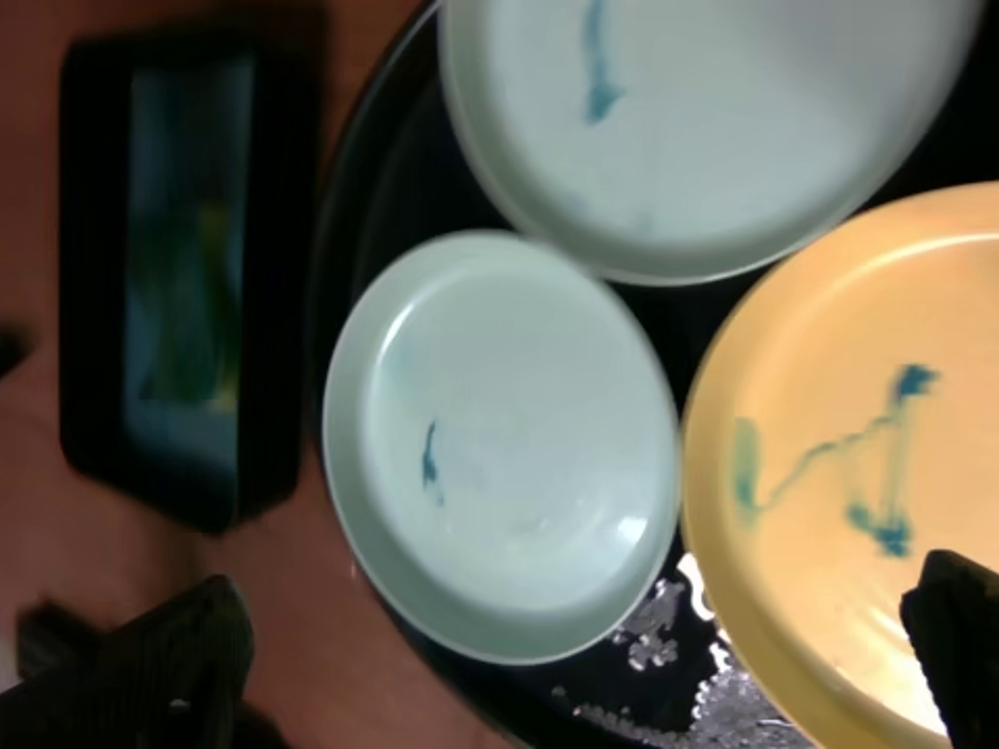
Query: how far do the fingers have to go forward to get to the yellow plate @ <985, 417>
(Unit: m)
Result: 0.11 meters.
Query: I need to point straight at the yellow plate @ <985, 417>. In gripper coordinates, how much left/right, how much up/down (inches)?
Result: 5 inches right / 1 inch down.
